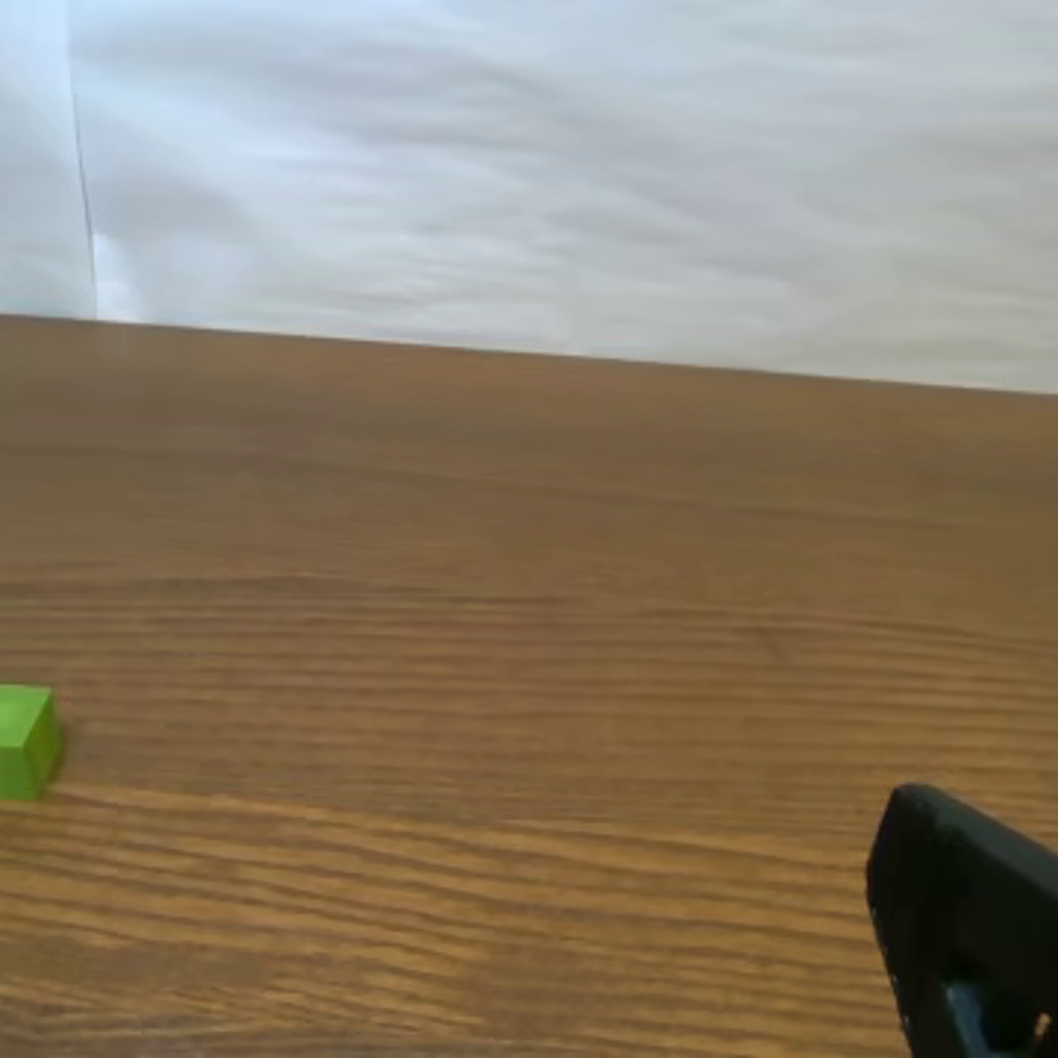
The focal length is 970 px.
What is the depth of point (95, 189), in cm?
59.3
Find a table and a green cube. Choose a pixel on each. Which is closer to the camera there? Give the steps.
Table: pixel (636, 589), depth ≈ 42.4 cm
Green cube: pixel (4, 739), depth ≈ 30.1 cm
Compare the depths: 30.1 < 42.4
Closer to the camera: green cube
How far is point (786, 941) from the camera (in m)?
0.281
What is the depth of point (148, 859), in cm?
29.3
